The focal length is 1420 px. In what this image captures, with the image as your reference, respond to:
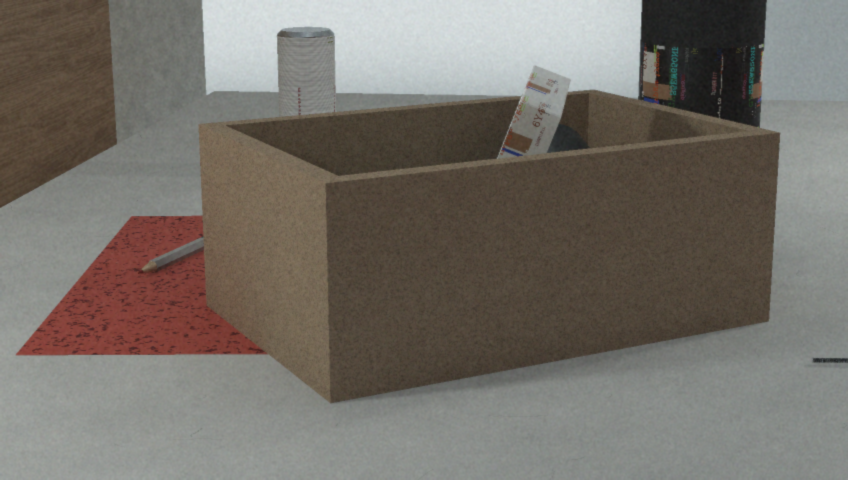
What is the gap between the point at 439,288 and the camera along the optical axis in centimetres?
77.3

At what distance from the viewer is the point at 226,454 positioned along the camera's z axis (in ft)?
2.273

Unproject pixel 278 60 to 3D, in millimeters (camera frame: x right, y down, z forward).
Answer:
(-133, -164, 1302)

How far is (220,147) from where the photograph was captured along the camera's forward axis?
867 millimetres

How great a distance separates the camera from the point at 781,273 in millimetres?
998

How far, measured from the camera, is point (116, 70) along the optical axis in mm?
5774

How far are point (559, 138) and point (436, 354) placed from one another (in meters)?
0.220

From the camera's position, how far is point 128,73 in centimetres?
585.0

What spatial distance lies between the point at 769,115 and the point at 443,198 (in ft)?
3.159

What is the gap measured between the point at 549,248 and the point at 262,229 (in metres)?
0.165

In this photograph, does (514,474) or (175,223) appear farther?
(175,223)

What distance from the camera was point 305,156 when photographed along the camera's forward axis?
0.924m

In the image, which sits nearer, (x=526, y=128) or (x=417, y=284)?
(x=417, y=284)

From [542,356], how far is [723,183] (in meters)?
0.153

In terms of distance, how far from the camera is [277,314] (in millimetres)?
813

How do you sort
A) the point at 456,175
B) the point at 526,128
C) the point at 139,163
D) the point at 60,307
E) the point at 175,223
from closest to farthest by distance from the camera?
the point at 456,175
the point at 526,128
the point at 60,307
the point at 175,223
the point at 139,163

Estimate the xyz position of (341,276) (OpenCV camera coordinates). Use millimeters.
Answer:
(-43, 19, 744)

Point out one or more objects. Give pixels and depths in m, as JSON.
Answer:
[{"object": "pencil", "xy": [173, 256], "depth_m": 1.022}]
